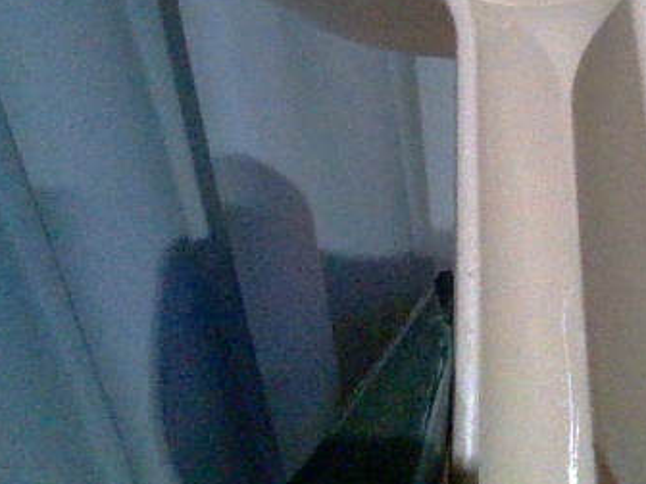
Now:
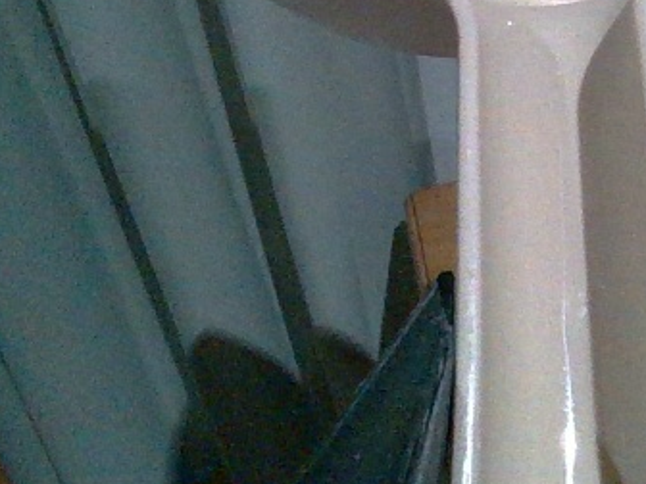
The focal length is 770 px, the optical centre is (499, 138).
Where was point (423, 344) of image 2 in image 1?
on the gripper
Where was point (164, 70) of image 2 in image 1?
[132, 167]
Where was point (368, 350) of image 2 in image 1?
out of view
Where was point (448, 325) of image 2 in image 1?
on the gripper
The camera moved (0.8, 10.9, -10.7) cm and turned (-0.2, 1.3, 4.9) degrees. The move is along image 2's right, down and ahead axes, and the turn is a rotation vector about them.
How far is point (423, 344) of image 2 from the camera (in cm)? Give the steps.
In image 1: it moves with the camera, so can't triangulate
Depth: about 8.4 cm
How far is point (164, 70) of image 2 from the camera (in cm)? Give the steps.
In image 1: (132, 167)
Lens distortion: small
Without the rotation = (132, 167) rotated by (0.2, -1.3, -4.9) degrees = (114, 197)
Shift in y = 197 - 70 = 127 px
Pixels from centre = 197 - 138 = 59 px
Depth = (focal length * move down - pixels from centre * move ahead) / shift = (770 * 10.9 - 59 * (-10.7)) / 127 = (8393 - (-631.3)) / 127 = 9024.3 / 127 = 71.1 cm
